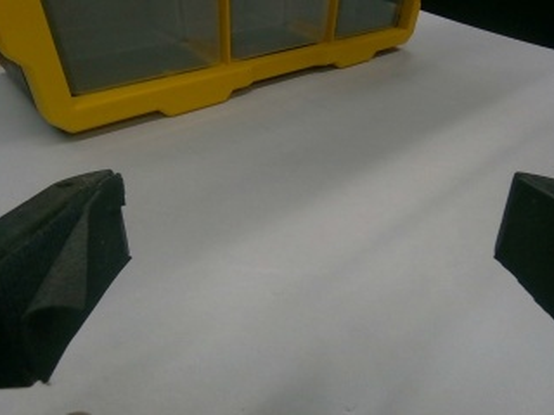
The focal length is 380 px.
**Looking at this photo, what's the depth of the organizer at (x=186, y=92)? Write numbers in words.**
twenty-eight centimetres

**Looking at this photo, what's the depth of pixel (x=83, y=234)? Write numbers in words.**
eight centimetres

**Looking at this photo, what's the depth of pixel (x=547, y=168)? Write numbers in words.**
twenty-six centimetres

